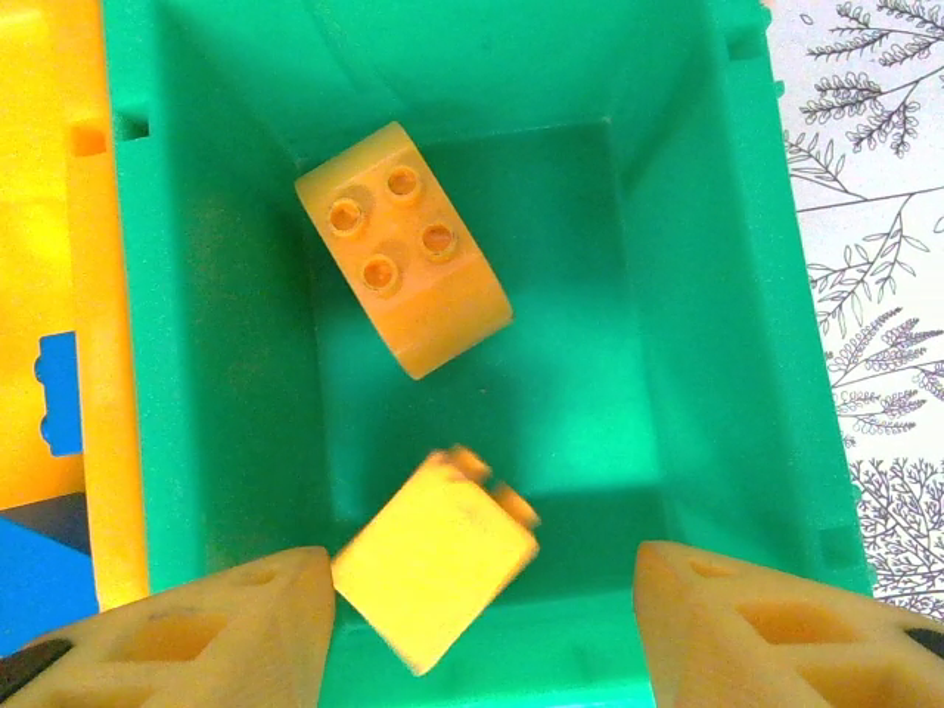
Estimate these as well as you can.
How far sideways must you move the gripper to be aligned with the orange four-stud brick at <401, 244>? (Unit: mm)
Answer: Left: 18 millimeters.
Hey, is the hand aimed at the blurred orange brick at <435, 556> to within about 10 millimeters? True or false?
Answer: False.
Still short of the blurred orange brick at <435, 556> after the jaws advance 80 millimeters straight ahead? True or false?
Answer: False.
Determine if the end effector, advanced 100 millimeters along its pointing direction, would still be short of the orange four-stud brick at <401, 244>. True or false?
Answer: False.
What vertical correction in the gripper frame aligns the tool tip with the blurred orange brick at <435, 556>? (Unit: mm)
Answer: Down: 31 millimeters.
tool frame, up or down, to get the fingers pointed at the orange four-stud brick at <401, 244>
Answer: Up.
